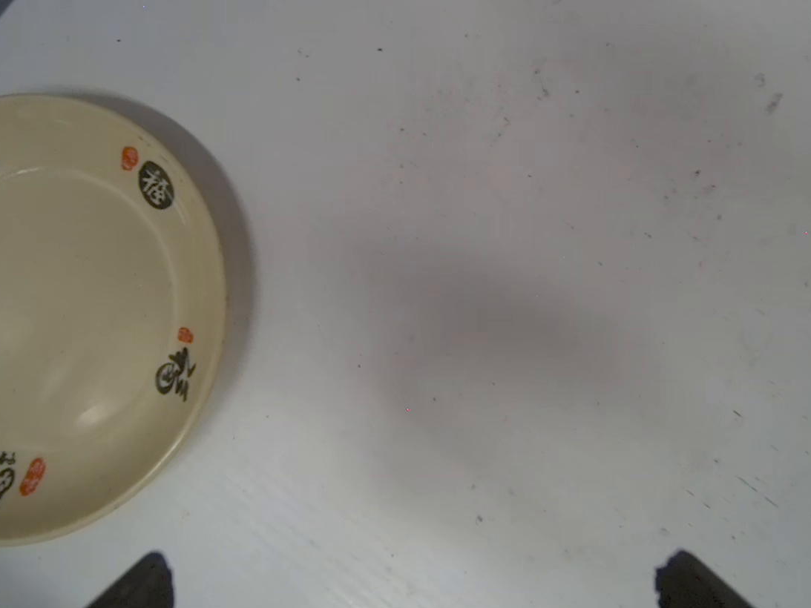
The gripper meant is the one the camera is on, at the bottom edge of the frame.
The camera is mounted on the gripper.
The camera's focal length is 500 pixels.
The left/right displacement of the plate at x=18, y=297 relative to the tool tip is 156 millimeters to the left.
